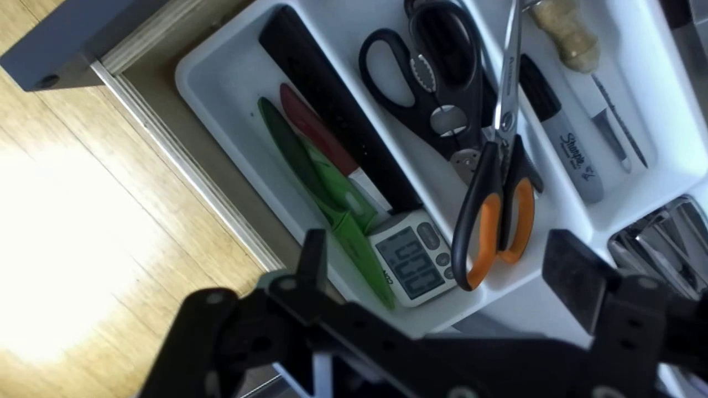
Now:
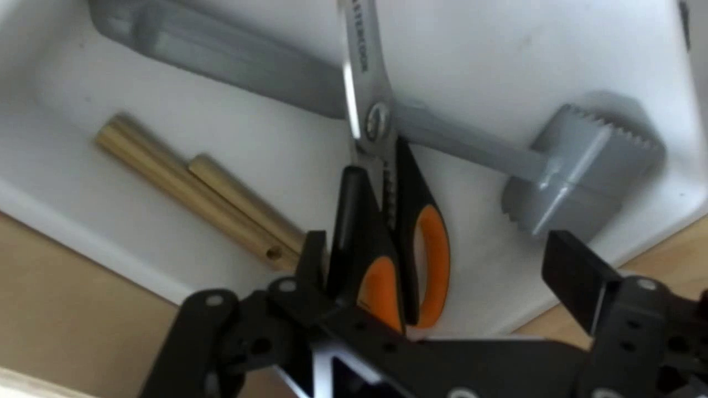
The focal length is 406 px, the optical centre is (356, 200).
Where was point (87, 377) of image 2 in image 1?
out of view
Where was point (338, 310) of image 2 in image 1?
on the gripper
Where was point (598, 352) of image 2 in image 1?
on the gripper
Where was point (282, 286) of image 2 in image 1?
on the gripper
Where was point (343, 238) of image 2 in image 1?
moved
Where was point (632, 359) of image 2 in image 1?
on the gripper
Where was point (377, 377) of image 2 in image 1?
on the gripper
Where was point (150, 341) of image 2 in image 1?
out of view
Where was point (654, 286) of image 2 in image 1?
on the gripper
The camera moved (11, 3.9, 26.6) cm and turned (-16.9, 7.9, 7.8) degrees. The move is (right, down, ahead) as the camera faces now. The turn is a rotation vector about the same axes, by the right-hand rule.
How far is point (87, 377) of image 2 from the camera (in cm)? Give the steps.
Same point in image 1: out of view, so can't triangulate
Depth by eye ≈ 11.0 cm
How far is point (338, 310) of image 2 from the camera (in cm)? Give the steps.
Same point in image 1: it moves with the camera, so can't triangulate
Depth by eye ≈ 9.6 cm
